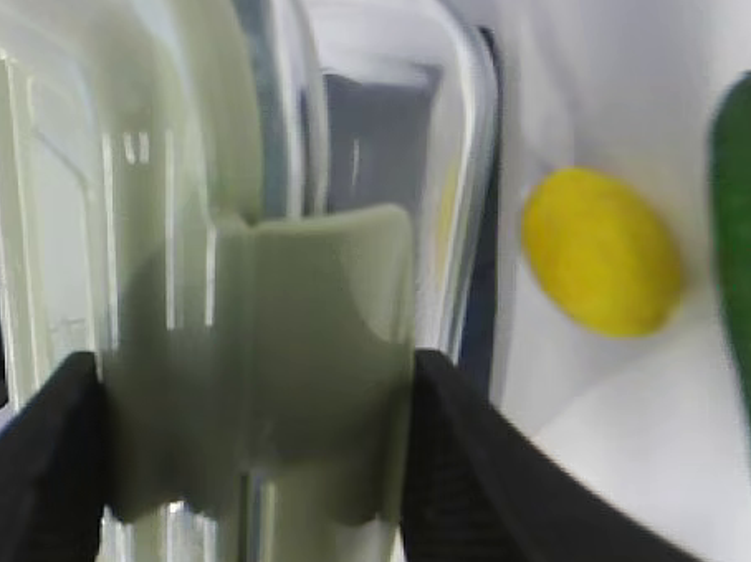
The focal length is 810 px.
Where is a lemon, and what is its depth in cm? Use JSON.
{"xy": [604, 255], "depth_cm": 28.1}
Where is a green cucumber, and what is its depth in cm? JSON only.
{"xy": [750, 123], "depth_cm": 23.5}
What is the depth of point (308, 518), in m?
0.099
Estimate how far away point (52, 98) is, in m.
0.114
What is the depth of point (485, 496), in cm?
8.0
